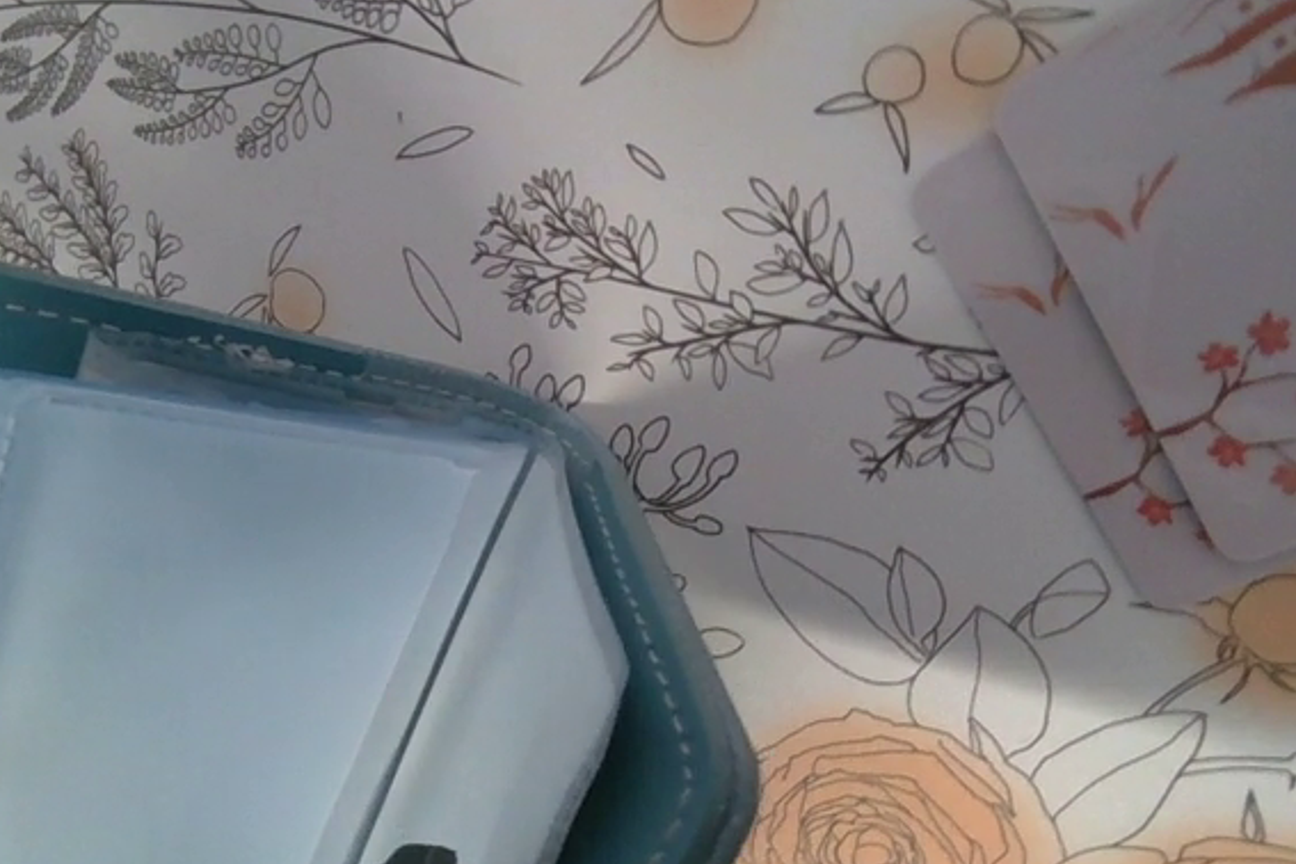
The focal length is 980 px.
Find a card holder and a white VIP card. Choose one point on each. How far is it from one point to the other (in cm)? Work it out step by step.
Card holder: pixel (200, 593), depth ≈ 10.3 cm
White VIP card: pixel (979, 222), depth ≈ 10.3 cm
Gap in the image plane ≈ 9.1 cm
Depth gap = 10.3 - 10.3 = 0.0 cm
Straight-line distance = √(gap in the image plane² + depth gap²) = √(9.1² + 0.0²) = 9.1 cm
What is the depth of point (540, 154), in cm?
11.9
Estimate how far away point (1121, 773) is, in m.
0.11
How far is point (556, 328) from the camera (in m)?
0.12
